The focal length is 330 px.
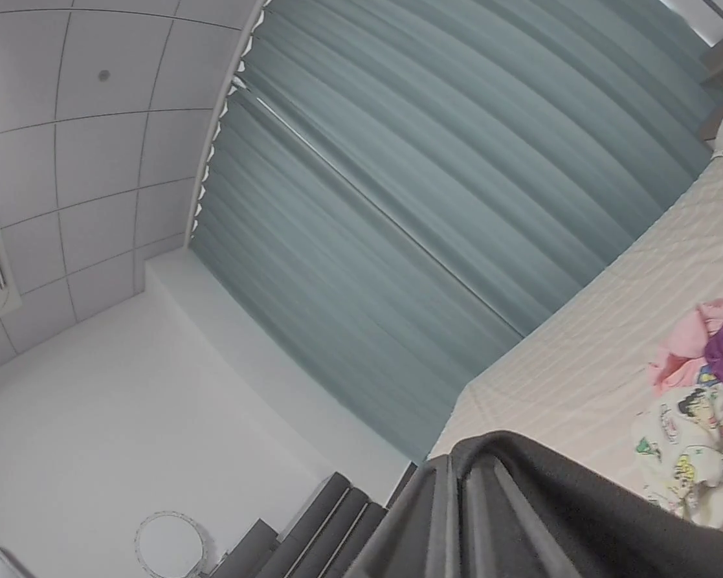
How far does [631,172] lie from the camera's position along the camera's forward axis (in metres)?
1.13

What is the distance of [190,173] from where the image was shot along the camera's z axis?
8.524 feet

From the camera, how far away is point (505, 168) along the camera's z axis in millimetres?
1450

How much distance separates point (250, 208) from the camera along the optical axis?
99.13 inches

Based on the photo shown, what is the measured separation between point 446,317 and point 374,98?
130.8 centimetres

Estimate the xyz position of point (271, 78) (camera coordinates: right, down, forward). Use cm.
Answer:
(-64.2, -133.5, 199.4)

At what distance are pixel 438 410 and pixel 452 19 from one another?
2410 millimetres

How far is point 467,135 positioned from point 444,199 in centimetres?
34.6

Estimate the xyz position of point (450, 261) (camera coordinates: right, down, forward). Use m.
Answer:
(0.486, -0.153, 1.795)

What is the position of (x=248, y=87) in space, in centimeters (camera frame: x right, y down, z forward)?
(-83.8, -135.5, 212.1)

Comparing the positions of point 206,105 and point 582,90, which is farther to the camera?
point 206,105

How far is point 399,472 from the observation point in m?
2.59

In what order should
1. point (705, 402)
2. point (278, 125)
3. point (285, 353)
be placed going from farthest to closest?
point (285, 353) → point (278, 125) → point (705, 402)

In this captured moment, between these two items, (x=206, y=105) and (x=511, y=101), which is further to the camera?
(x=206, y=105)

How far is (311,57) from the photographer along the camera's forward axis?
1.79 m

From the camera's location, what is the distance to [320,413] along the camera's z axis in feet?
8.86

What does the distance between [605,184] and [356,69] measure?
1432mm

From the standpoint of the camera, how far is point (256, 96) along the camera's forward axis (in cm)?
210.7

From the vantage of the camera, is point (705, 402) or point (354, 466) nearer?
point (705, 402)

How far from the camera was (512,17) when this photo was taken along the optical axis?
115.5 centimetres

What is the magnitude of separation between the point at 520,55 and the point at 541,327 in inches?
49.11

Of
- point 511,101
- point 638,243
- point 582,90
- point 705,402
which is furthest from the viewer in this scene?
point 511,101

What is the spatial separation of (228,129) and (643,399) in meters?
2.81
